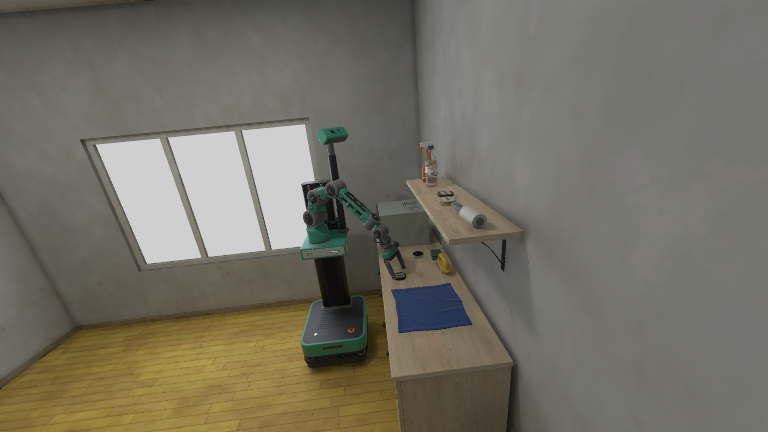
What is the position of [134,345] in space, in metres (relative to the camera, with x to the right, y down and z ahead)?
(-2.210, 1.147, 2.418)

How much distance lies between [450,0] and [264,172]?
1861 mm

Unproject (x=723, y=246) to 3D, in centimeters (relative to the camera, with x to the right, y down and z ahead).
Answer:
(45.4, 4.1, 36.5)

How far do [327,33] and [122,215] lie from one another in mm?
2339

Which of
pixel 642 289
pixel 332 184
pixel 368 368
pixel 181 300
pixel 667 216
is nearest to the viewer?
pixel 667 216

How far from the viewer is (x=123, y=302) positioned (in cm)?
263.7

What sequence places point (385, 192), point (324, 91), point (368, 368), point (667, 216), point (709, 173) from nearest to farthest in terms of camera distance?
point (709, 173), point (667, 216), point (368, 368), point (324, 91), point (385, 192)

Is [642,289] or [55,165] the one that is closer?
[642,289]

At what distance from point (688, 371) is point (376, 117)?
2.170 meters

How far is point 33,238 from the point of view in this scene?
7.798 ft

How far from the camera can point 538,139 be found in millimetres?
732

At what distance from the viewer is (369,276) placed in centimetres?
272.8

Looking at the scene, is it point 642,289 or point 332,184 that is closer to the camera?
point 642,289

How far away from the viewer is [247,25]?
1980 millimetres

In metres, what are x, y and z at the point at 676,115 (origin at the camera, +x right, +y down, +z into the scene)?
(0.432, -0.148, 0.403)

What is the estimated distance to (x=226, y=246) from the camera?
8.475ft

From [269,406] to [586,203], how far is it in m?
2.088

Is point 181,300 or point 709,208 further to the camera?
point 181,300

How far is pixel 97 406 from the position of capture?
188.2 centimetres

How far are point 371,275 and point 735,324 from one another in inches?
97.57

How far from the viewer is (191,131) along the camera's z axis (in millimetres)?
2212

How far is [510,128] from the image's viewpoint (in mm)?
867

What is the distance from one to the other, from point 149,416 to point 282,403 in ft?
2.856
